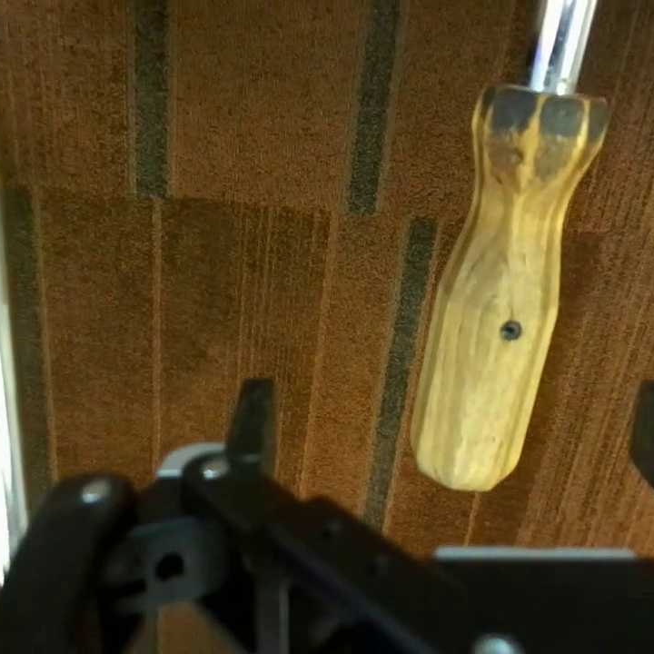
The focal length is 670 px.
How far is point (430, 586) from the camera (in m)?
0.08
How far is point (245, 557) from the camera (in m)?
0.10
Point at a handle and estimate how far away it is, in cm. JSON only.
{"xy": [538, 130], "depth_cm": 16.4}
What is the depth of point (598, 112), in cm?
16.4
